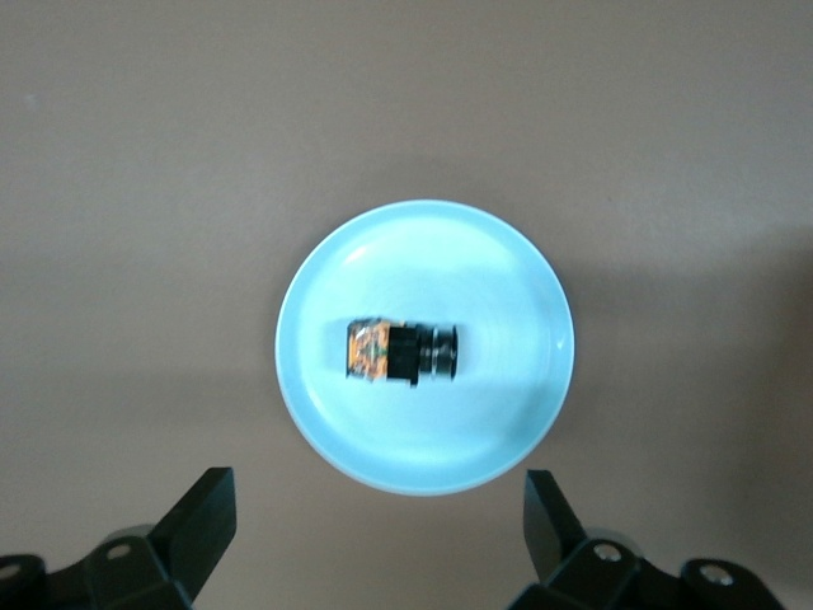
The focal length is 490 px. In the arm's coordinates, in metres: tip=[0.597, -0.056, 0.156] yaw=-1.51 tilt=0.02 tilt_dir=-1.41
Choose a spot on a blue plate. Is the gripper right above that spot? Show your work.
Blue plate: pixel (508, 421)
Going straight down, the gripper lands at: (391, 384)
Offset right in the image ≈ 0.077 m
Offset up in the image ≈ -0.026 m
Image right, in the arm's axes = (cos(yaw), sin(yaw)) = (cos(-1.51), sin(-1.51)) = (0.061, -0.998)
Image up, in the arm's axes = (-sin(yaw), cos(yaw)) = (0.998, 0.061)
Move = offset right * image right + offset up * image up = 0.077 * (0.061, -0.998) + (-0.026) * (0.998, 0.061) = (-0.021, -0.078) m
Goal = tip + move = (0.597, -0.056) + (-0.021, -0.078) = (0.576, -0.134) m
Length of the move = sqrt((-0.021)^2 + (-0.078)^2) = 0.081 m
Lined up (within 0.02 m)? 0.081 >= 0.02, so no
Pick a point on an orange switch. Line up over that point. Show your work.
Orange switch: pixel (403, 352)
Going straight down, the gripper lands at: (391, 384)
Offset right in the image ≈ 0.009 m
Offset up in the image ≈ 0.027 m
Image right, in the arm's axes = (cos(yaw), sin(yaw)) = (cos(-1.51), sin(-1.51)) = (0.061, -0.998)
Image up, in the arm's axes = (-sin(yaw), cos(yaw)) = (0.998, 0.061)
Move = offset right * image right + offset up * image up = 0.009 * (0.061, -0.998) + 0.027 * (0.998, 0.061) = (0.027, -0.007) m
Goal = tip + move = (0.597, -0.056) + (0.027, -0.007) = (0.624, -0.063) m
Length of the move = sqrt(0.027^2 + (-0.007)^2) = 0.028 m
Lined up before moving (within 0.02 m)? 0.028 >= 0.02, so no
